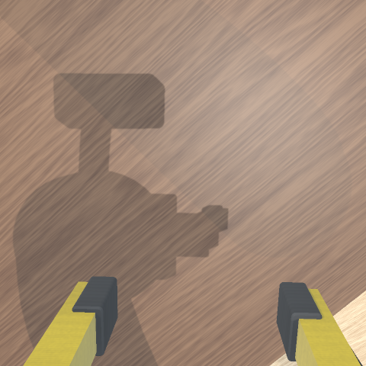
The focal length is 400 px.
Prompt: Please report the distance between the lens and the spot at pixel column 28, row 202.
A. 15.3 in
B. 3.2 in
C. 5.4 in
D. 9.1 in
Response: D.

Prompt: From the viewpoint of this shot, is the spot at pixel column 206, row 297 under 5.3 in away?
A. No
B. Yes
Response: A.

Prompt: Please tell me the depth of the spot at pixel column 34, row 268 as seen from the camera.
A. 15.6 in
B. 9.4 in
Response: B.

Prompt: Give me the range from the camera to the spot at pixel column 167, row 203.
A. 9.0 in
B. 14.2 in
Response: A.

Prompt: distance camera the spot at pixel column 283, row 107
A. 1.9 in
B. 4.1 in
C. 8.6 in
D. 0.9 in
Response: C.

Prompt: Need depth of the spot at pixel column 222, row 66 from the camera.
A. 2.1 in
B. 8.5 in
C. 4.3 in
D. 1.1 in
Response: B.

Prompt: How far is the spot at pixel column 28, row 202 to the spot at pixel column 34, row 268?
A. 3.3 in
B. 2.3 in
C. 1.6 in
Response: C.

